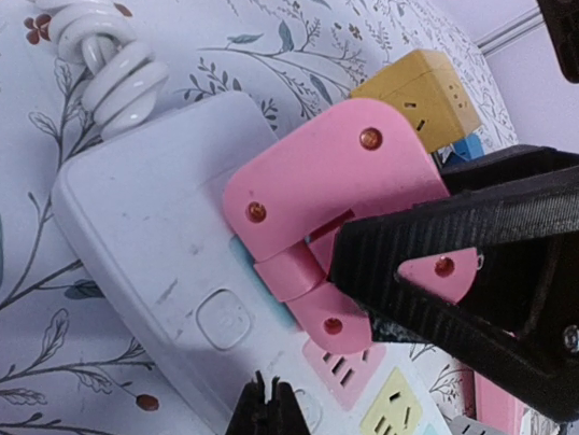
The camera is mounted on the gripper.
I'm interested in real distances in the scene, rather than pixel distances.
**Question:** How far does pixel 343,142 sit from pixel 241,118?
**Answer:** Between pixel 241,118 and pixel 343,142, the distance is 4.8 cm.

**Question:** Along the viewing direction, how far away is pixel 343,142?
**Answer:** Pixel 343,142 appears at a camera distance of 9.0 cm.

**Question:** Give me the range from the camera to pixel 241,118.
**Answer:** Looking through the camera, pixel 241,118 is about 12.4 cm away.

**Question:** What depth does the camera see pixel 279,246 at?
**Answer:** Looking through the camera, pixel 279,246 is about 10.2 cm away.

